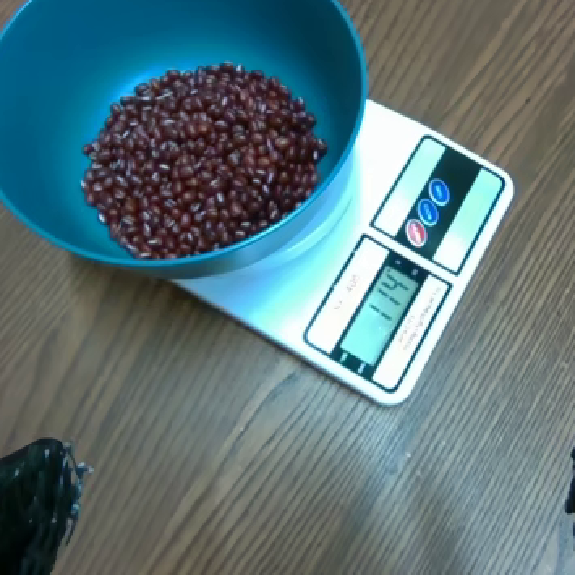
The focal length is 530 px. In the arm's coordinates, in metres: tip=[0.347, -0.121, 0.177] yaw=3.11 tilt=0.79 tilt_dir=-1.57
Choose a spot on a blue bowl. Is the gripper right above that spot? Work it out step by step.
Blue bowl: pixel (88, 42)
Where the gripper would land: (340, 470)
Error right in the picture ≈ -0.127 m
Error up in the picture ≈ 0.204 m
Picture right, in the arm's axes = (cos(yaw), sin(yaw)) = (cos(3.11), sin(3.11)) = (-1.000, 0.032)
Picture up, in the arm's axes = (-sin(yaw), cos(yaw)) = (-0.032, -1.000)
Move = error right × picture right + error up × picture up = -0.127 × (-1.000, 0.032) + 0.204 × (-0.032, -1.000) = (0.120, -0.208) m
Goal = tip + move = (0.347, -0.121) + (0.120, -0.208) = (0.467, -0.329) m
Length of the move = √(0.120² + (-0.208)²) = 0.240 m
Lined up (within 0.02 m)? 0.240 ≥ 0.02, so no
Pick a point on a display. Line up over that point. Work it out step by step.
Display: pixel (394, 290)
Where the gripper would land: (340, 470)
Error right in the picture ≈ 0.029 m
Error up in the picture ≈ 0.091 m
Picture right, in the arm's axes = (cos(yaw), sin(yaw)) = (cos(3.11), sin(3.11)) = (-1.000, 0.032)
Picture up, in the arm's axes = (-sin(yaw), cos(yaw)) = (-0.032, -1.000)
Move = error right × picture right + error up × picture up = 0.029 × (-1.000, 0.032) + 0.091 × (-0.032, -1.000) = (-0.032, -0.090) m
Goal = tip + move = (0.347, -0.121) + (-0.032, -0.090) = (0.315, -0.211) m
Length of the move = √((-0.032)² + (-0.090)²) = 0.096 m
Lined up before moving (within 0.02 m)? 0.096 ≥ 0.02, so no
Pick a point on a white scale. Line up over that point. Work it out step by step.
White scale: pixel (350, 297)
Where the gripper would land: (340, 470)
Error right in the picture ≈ 0.006 m
Error up in the picture ≈ 0.086 m
Picture right, in the arm's axes = (cos(yaw), sin(yaw)) = (cos(3.11), sin(3.11)) = (-1.000, 0.032)
Picture up, in the arm's axes = (-sin(yaw), cos(yaw)) = (-0.032, -1.000)
Move = error right × picture right + error up × picture up = 0.006 × (-1.000, 0.032) + 0.086 × (-0.032, -1.000) = (-0.009, -0.086) m
Goal = tip + move = (0.347, -0.121) + (-0.009, -0.086) = (0.338, -0.207) m
Length of the move = √((-0.009)² + (-0.086)²) = 0.086 m
Lined up before moving (within 0.02 m)? 0.086 ≥ 0.02, so no
